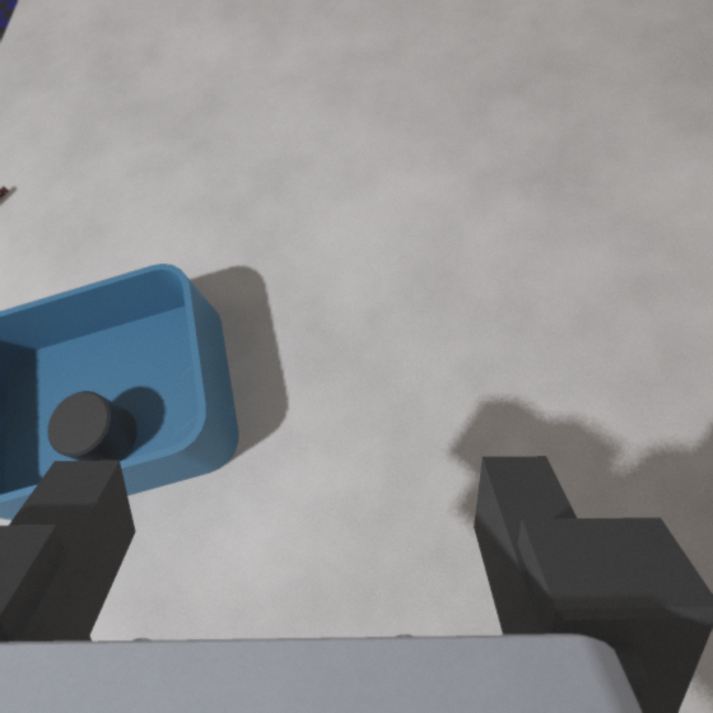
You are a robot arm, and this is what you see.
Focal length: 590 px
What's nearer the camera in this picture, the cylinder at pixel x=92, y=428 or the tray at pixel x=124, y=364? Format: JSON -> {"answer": "cylinder"}
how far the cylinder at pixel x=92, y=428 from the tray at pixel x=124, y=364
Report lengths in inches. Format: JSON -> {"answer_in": 1.8}
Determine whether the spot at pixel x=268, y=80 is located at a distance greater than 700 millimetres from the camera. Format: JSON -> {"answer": false}
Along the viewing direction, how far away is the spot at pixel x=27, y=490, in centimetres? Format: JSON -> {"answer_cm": 22.4}
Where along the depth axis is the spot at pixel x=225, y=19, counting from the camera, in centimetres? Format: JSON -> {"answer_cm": 36.3}
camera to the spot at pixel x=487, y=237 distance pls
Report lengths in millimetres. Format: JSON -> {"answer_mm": 275}
